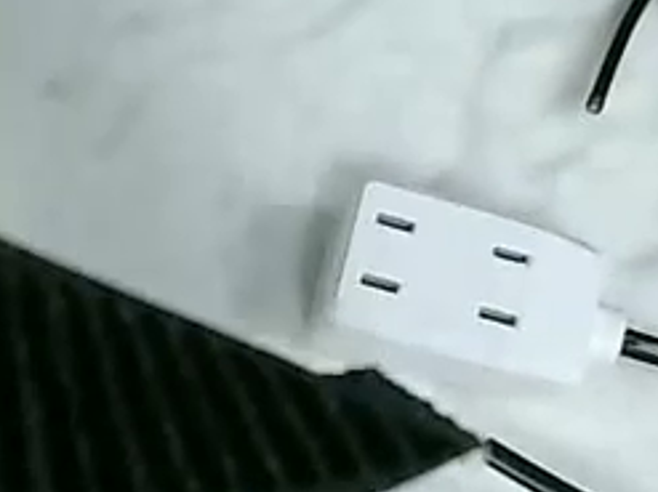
### the plug near (x=438, y=277) how wide
Report lengths in inches. Number only.
1.2

### The plug near (x=438, y=277) — real length in inches? Number only.
2.2

### distance from camera to the plug near (x=438, y=277) in inches? Number only.
9.3

